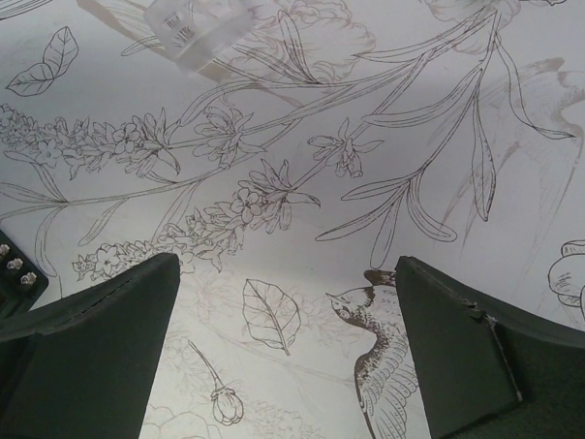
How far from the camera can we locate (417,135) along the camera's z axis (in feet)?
0.767

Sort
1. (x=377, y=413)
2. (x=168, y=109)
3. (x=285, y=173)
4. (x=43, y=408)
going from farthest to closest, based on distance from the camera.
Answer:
(x=168, y=109)
(x=285, y=173)
(x=377, y=413)
(x=43, y=408)

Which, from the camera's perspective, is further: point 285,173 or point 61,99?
point 61,99

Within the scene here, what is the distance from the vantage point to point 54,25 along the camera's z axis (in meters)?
0.292

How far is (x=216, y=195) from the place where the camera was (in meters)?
0.248

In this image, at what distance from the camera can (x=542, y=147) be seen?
0.726ft

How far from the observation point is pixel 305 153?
0.243m

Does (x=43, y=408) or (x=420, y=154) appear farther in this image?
(x=420, y=154)

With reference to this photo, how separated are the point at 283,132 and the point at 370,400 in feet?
0.558

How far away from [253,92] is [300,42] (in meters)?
0.047

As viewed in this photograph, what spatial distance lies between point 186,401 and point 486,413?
7.67 inches

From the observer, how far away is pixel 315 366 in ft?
0.727

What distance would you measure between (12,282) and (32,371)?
230mm

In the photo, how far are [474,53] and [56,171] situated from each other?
293mm

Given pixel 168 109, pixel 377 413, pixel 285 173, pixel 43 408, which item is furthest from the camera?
pixel 168 109

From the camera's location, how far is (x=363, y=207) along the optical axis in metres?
0.232

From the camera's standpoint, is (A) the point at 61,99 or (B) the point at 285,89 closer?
(B) the point at 285,89

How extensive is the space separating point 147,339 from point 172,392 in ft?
0.448

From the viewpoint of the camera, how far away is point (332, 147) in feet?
0.791

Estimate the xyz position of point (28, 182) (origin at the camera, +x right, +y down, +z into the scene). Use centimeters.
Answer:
(-19.1, -2.7, 27.2)

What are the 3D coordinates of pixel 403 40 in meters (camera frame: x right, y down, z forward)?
(0.072, -0.116, 0.245)

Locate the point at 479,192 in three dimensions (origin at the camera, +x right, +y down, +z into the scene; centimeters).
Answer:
(11.0, -1.6, 22.3)

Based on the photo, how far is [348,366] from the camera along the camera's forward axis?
21.9 cm
